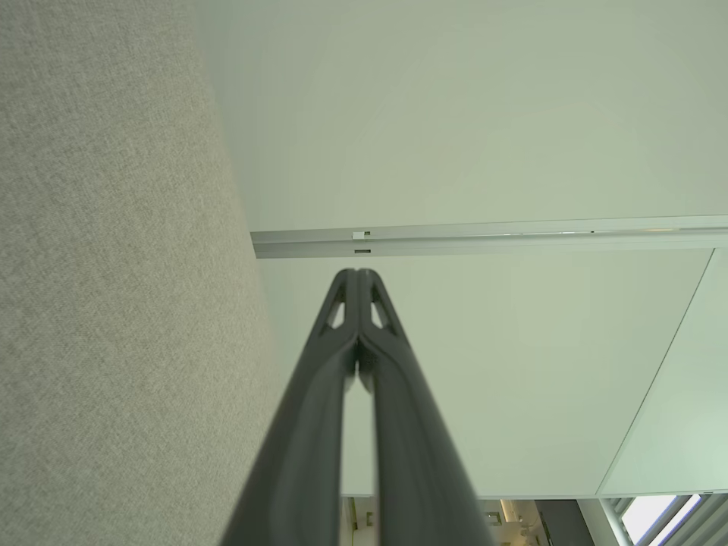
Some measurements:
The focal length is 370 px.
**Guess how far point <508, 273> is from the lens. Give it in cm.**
83.5 centimeters, roughly.

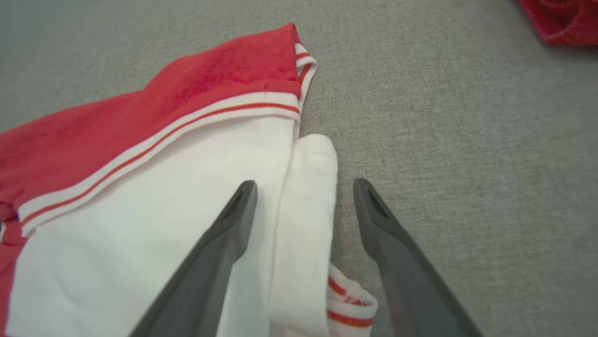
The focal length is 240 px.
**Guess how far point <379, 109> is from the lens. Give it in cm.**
13.5 centimeters, roughly.

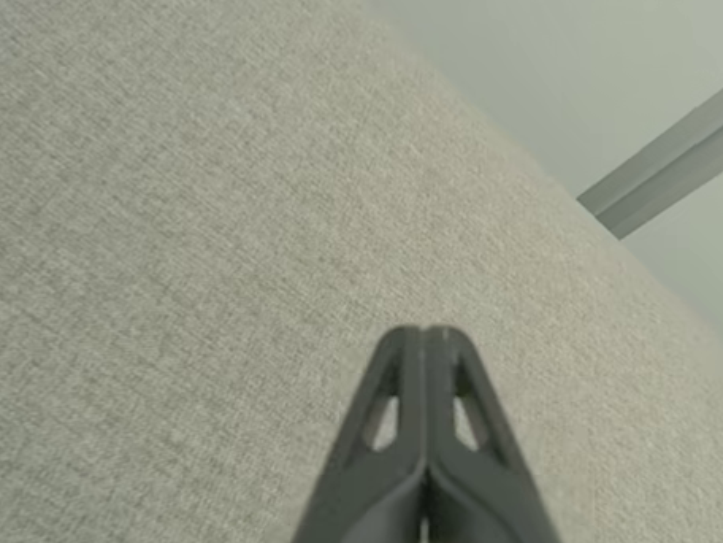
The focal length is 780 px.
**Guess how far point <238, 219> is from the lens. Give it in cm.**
23.1 centimeters, roughly.

